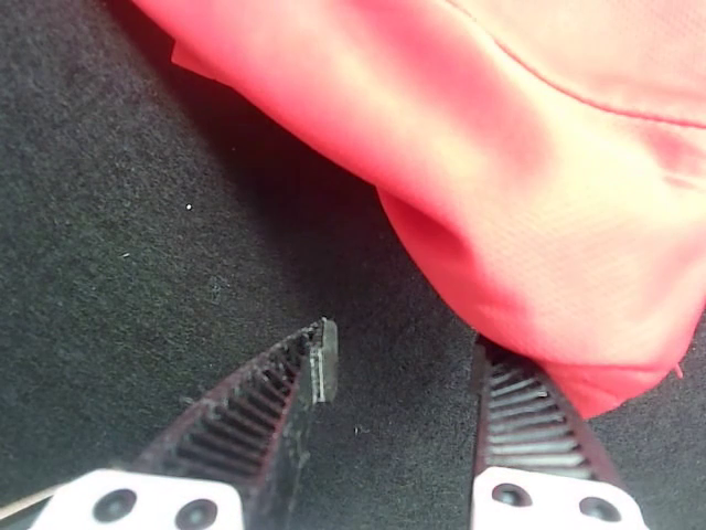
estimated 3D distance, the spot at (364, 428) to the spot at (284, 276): 5.9 cm
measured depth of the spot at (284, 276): 15.9 cm
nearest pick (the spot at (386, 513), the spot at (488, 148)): the spot at (488, 148)
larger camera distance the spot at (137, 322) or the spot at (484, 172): the spot at (137, 322)
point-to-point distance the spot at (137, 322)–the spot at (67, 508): 9.0 cm
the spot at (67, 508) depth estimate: 7.1 cm
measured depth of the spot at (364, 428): 17.0 cm
